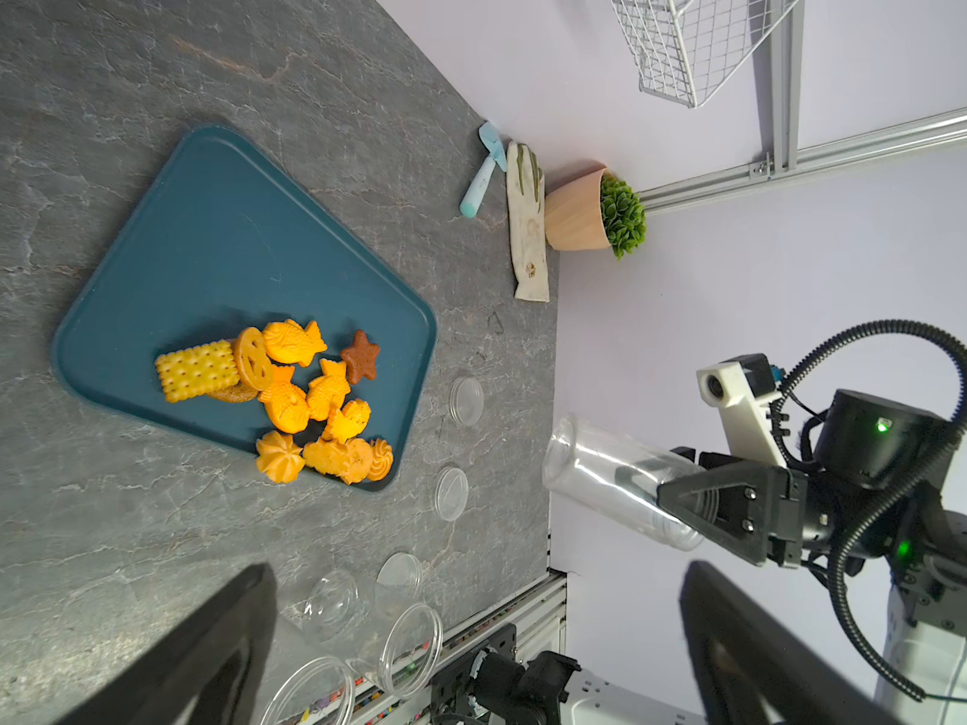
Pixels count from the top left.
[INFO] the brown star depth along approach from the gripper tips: 30.5 cm.
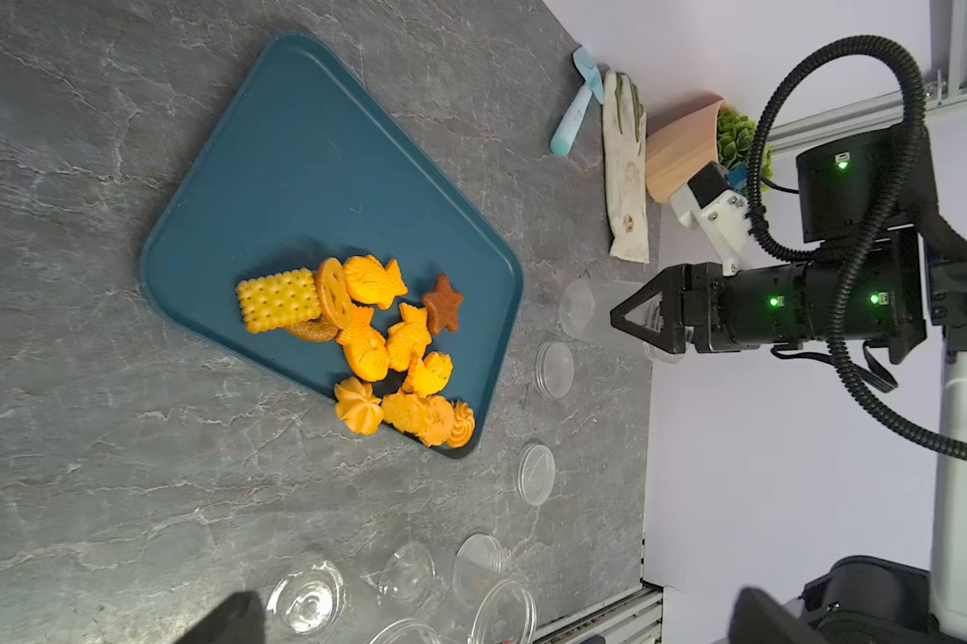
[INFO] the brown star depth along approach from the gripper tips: 32.6 cm.
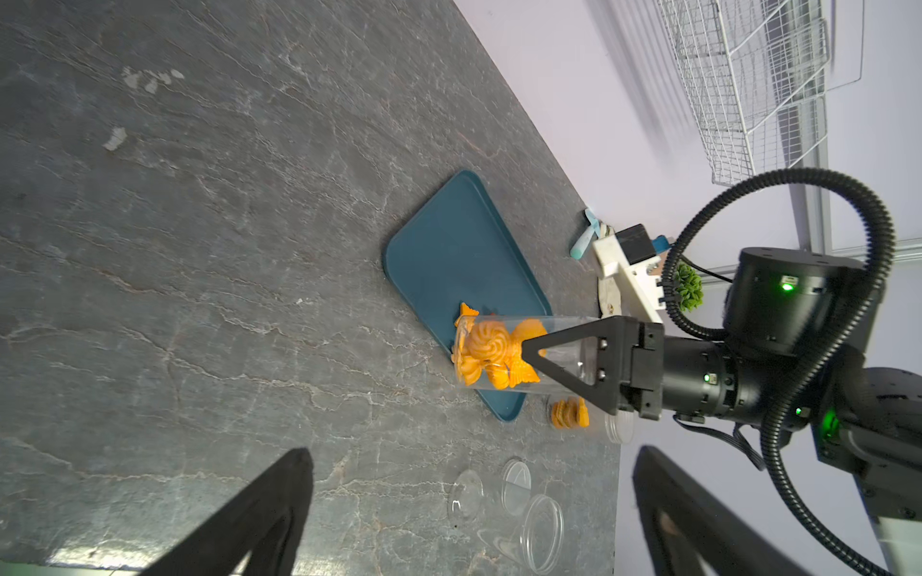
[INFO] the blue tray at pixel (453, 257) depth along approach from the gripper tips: 34.3 cm.
